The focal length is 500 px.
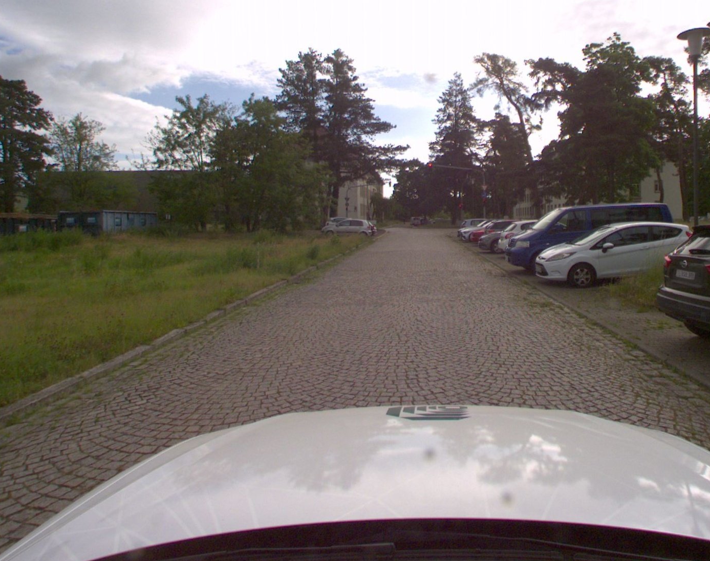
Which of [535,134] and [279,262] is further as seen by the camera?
[535,134]

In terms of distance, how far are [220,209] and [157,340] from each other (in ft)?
104

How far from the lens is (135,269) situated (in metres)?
14.5

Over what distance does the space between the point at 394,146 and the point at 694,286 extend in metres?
54.1

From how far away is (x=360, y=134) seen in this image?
5901 cm

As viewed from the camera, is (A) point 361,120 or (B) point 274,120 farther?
(A) point 361,120

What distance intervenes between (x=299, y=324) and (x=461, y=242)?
24528 millimetres

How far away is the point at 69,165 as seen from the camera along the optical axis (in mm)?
67137

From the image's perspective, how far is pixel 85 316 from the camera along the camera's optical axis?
8.24 meters

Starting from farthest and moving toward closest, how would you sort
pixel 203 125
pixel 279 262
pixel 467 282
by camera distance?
pixel 203 125
pixel 279 262
pixel 467 282

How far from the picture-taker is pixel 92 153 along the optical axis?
65471 millimetres

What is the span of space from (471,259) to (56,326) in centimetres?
1429

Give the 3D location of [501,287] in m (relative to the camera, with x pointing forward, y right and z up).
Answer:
(11.23, 3.44, -0.16)

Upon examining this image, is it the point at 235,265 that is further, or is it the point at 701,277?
the point at 235,265

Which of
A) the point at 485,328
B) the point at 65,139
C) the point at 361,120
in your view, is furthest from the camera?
the point at 65,139

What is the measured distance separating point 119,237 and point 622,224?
26086 mm

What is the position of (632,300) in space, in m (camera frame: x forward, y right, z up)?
(8.81, 5.23, -0.39)

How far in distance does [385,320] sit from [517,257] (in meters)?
7.43

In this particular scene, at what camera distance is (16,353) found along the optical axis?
5304 mm

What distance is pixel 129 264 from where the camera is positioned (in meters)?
15.9

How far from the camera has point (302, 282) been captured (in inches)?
539

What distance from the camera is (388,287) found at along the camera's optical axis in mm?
11172

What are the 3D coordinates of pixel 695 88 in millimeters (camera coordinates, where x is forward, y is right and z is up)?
(8794, 6861, 3770)
